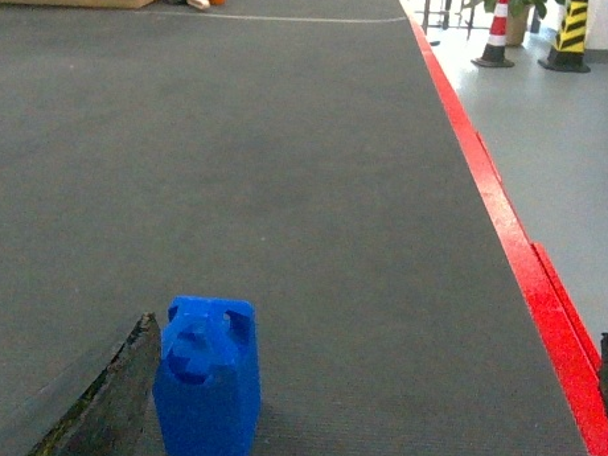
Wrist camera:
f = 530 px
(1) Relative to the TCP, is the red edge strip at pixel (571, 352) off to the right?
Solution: Yes.
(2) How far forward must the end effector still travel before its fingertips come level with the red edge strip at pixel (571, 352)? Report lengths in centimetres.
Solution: 19.3 cm.
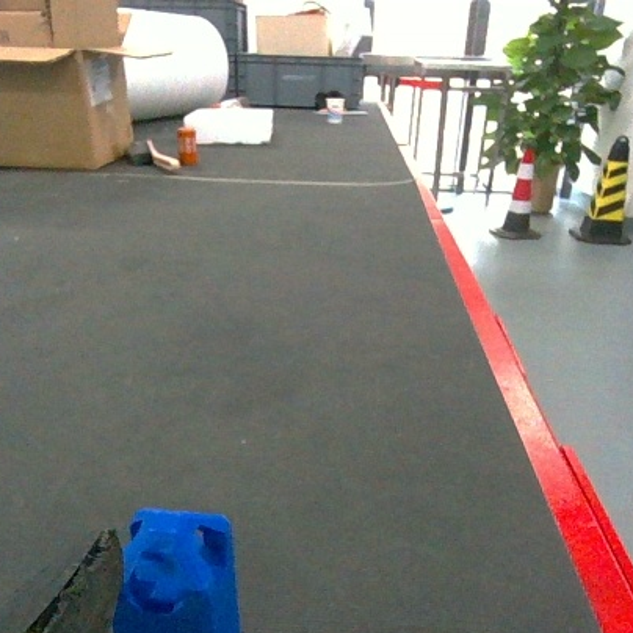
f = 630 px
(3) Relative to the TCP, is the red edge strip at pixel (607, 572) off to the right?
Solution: Yes.
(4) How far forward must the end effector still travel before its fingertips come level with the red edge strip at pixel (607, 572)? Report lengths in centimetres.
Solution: 19.7 cm.
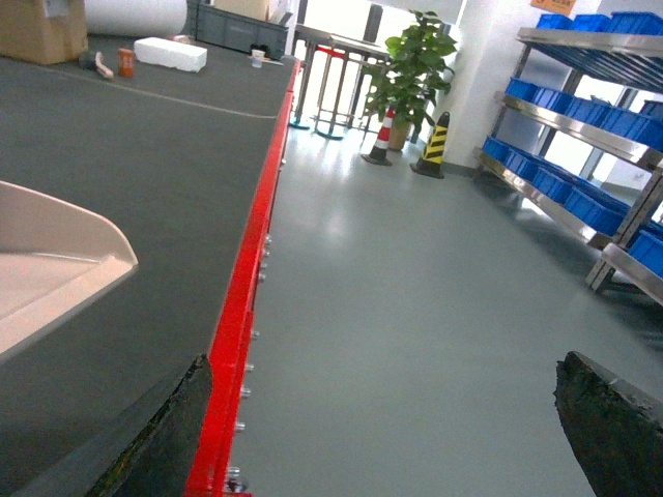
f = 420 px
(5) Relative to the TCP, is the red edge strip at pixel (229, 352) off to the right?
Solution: No.
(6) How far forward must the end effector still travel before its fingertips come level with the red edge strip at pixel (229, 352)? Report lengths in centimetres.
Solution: 25.6 cm.
